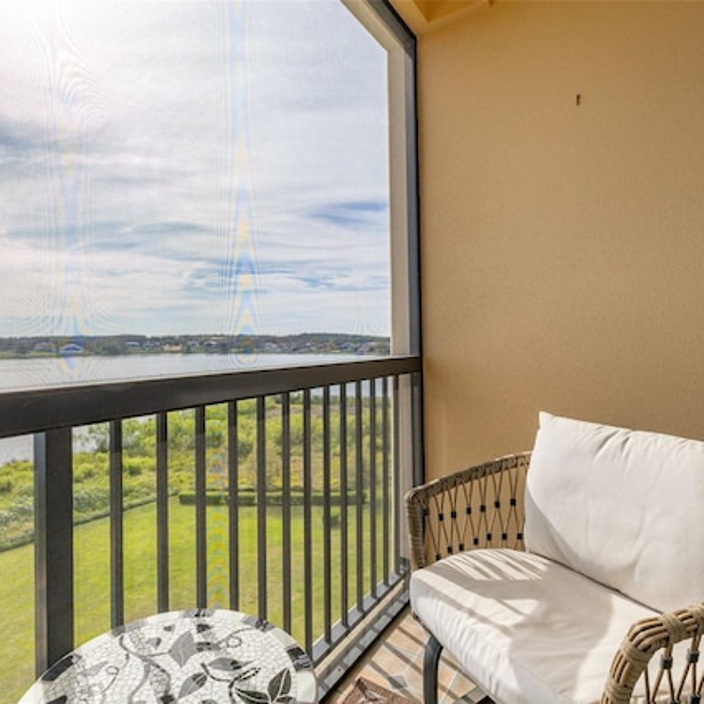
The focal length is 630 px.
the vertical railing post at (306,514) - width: 0.02 meters
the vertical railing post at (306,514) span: 0.77 meters
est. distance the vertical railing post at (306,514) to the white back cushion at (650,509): 0.88 meters
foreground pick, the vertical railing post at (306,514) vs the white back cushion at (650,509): the white back cushion
